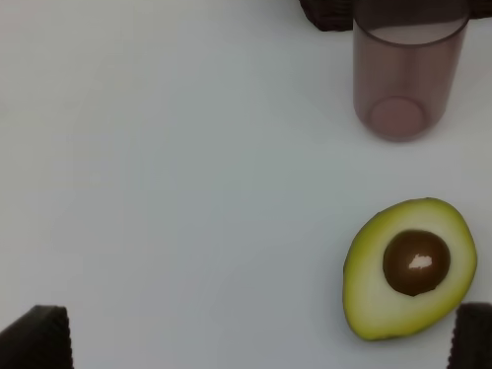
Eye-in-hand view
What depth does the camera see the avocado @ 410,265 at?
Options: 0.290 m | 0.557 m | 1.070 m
0.290 m
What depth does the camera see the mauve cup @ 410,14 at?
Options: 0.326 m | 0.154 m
0.326 m
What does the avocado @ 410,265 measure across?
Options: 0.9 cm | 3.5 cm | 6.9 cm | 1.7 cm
6.9 cm
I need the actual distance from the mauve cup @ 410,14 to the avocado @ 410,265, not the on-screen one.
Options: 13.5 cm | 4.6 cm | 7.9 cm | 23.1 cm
13.5 cm
